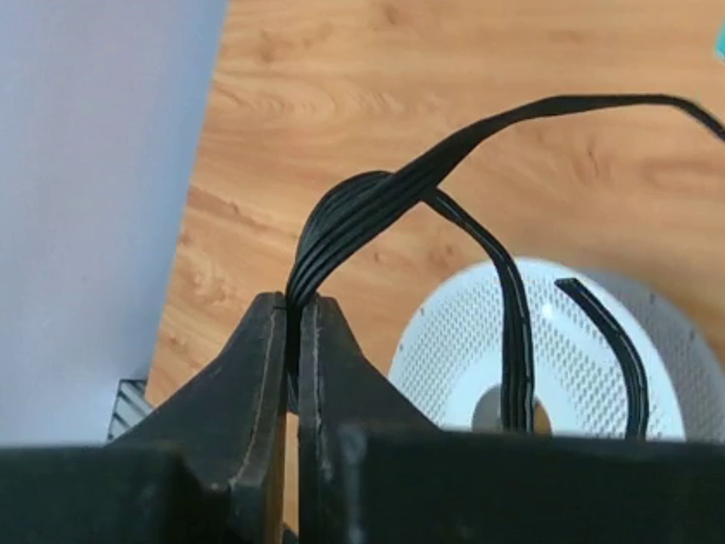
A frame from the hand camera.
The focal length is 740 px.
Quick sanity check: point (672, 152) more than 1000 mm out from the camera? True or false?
False.

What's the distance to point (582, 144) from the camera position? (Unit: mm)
493 mm.

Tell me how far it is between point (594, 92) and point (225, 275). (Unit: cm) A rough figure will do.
44 cm.

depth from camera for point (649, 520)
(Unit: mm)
34 mm.

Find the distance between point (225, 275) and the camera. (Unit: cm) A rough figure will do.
79 cm.

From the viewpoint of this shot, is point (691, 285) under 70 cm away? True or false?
True.

